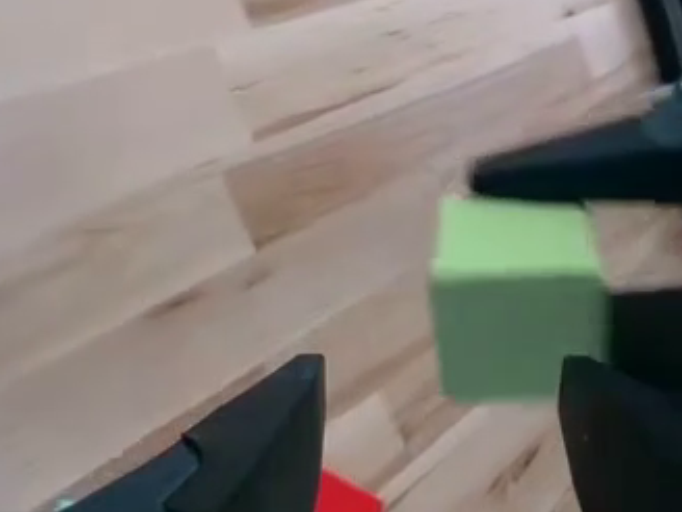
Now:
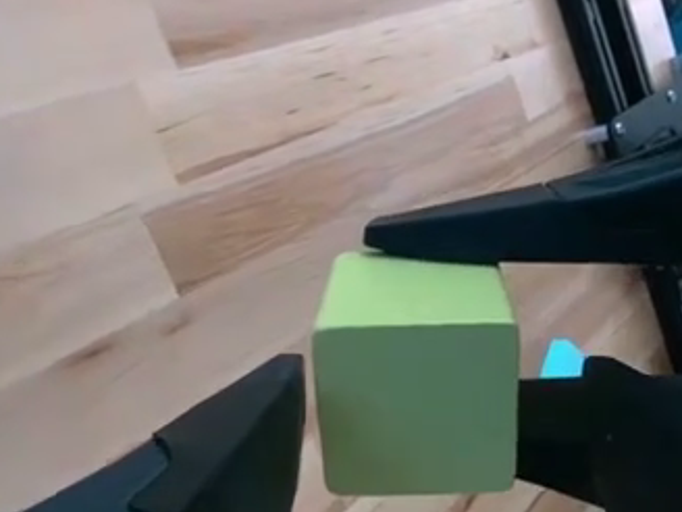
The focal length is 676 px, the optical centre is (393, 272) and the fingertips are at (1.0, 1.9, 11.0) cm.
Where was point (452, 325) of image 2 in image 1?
[543, 276]
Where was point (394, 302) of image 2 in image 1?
[496, 248]
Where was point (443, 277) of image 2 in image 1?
[540, 225]
